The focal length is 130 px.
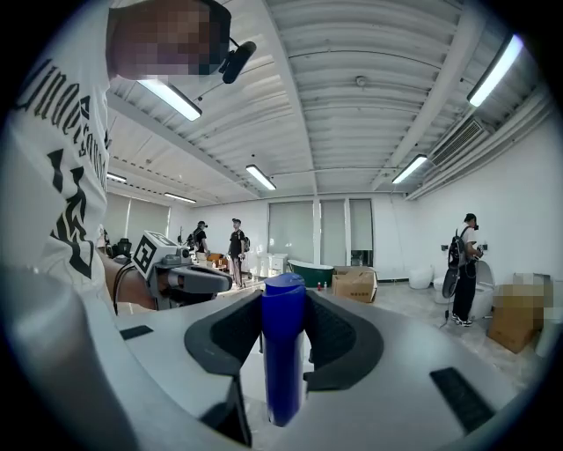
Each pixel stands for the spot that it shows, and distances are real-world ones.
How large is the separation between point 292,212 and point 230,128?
3232 millimetres

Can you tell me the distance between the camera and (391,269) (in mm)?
3330

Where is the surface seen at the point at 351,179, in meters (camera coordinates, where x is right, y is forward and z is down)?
(1.922, 3.409, -1.337)

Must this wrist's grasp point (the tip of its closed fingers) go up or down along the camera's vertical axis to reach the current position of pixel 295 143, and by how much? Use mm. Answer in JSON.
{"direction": "up", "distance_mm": 1533}

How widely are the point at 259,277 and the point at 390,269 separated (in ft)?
13.455

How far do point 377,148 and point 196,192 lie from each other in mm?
5375

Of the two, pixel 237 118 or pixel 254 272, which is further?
pixel 254 272

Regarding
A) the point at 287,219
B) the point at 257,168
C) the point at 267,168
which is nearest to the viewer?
the point at 257,168

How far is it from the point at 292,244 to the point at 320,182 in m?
2.177

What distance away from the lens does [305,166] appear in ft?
9.480

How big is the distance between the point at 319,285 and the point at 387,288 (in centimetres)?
190.1

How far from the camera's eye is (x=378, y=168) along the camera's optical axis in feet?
7.544

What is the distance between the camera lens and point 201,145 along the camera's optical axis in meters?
2.006

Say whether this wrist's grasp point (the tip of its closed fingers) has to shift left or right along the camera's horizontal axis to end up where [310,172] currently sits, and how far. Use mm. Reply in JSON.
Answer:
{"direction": "right", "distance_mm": 574}

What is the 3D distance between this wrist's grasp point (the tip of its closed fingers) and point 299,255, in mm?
4377

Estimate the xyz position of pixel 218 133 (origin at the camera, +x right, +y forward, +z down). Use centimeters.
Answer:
(-105.5, 177.8, -151.3)

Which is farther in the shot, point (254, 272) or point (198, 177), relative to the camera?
point (254, 272)

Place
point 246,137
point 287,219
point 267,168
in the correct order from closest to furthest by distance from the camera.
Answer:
point 246,137
point 267,168
point 287,219

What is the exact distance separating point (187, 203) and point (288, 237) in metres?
4.718

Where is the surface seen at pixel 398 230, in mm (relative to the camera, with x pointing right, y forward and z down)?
(3571, 3393, 120)

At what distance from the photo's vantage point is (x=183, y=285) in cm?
19.6

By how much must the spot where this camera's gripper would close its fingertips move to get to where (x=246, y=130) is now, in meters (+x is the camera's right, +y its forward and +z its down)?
(-0.575, 1.696, -1.569)

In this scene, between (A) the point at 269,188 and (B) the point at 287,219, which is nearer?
(A) the point at 269,188

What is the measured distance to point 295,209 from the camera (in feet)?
14.861

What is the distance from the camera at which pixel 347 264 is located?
3842mm

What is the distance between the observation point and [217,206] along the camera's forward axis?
5257 mm

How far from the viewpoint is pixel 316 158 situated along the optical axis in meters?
2.597
